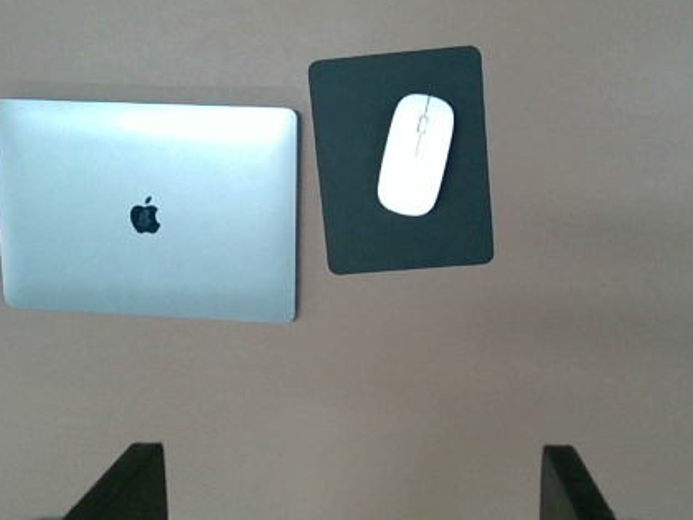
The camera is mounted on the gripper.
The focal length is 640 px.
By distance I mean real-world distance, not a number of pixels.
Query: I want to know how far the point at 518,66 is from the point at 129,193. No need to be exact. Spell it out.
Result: Sixteen inches
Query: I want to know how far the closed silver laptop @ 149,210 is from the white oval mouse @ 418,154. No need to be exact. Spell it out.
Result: Eleven inches
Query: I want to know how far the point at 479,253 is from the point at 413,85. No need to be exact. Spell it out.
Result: Seven inches
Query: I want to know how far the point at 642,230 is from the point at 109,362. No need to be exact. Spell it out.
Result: Twenty-two inches
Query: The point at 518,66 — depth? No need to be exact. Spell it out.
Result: Twenty-three inches
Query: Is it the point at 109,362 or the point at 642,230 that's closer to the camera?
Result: The point at 642,230
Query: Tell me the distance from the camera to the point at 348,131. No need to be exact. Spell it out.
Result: Twenty-four inches
